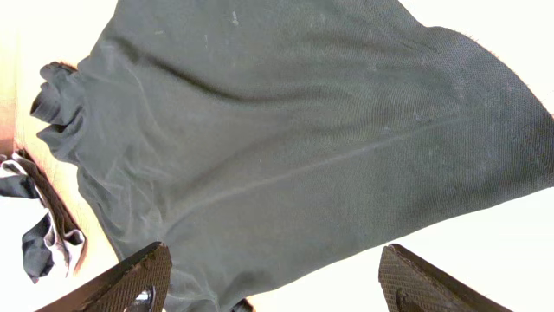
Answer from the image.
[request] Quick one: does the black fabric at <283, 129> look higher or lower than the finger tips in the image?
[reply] Higher.
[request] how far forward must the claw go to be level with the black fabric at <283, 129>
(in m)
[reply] 0.180 meters.
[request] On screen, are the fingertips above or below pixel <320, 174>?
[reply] Below.
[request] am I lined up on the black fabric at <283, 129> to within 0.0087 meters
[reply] No.
